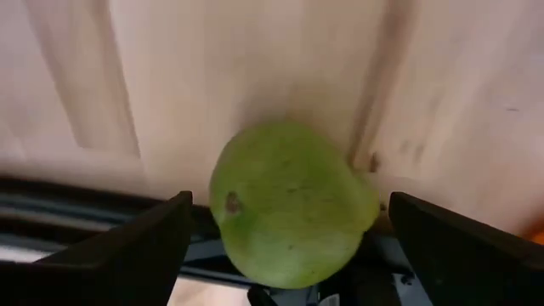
<question>Tell me if the green fruit located at (289, 204) is beyond 5.1 cm from the camera.</question>
<answer>yes</answer>
<question>Tell me if the spot at (30, 187) is beyond 10 cm from the camera.</question>
<answer>yes</answer>
<question>Tell me if the spot at (82, 206) is beyond 13 cm from the camera.</question>
<answer>yes</answer>
<question>Tell me if the spot at (181, 221) is beyond 20 cm from the camera.</question>
<answer>no</answer>
<question>Tell me if the spot at (19, 126) is beyond 10 cm from the camera.</question>
<answer>yes</answer>
<question>Tell me if the spot at (314, 166) is beyond 7 cm from the camera.</question>
<answer>yes</answer>
